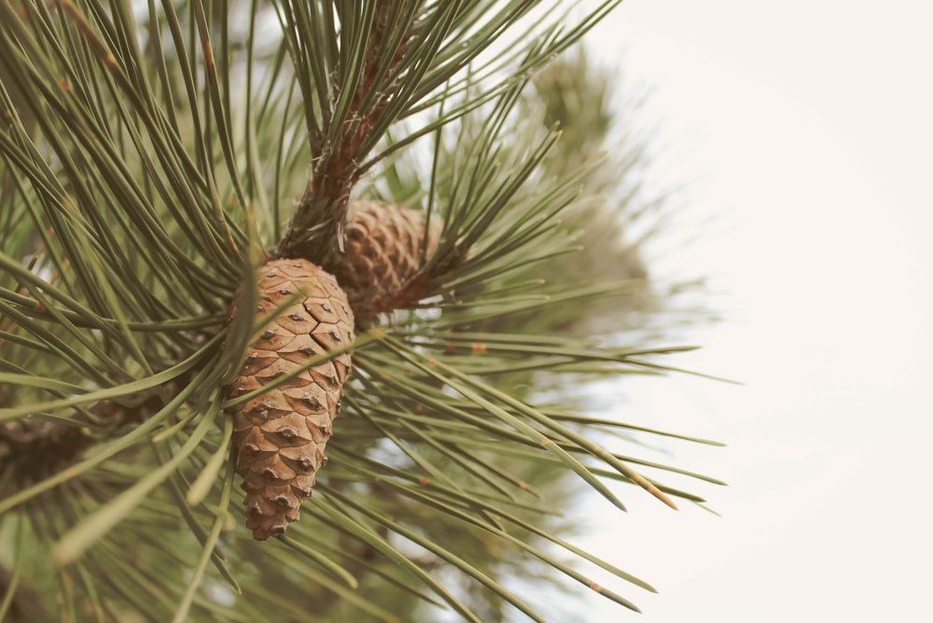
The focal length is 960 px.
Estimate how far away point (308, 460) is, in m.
0.229
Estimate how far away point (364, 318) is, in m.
0.298
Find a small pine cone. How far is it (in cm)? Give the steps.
Position in the image: (296, 403)
Endpoints: (268, 537), (310, 262)
Span in the image = sqrt((310 - 268)**2 + (537 - 262)**2) = 278 px
Physical span ~ 6.7 cm
Depth = focal length * physical span / span in the image = 960 * 6.7 / 278 = 23.1 cm
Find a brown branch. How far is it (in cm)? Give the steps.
Position in the image: (343, 158)
Endpoints: (304, 257), (390, 3)
Span in the image = sqrt((390 - 304)**2 + (257 - 3)**2) = 268 px
Physical span ~ 7.3 cm
Depth = focal length * physical span / span in the image = 960 * 7.3 / 268 = 26.1 cm
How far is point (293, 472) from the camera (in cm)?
22.8
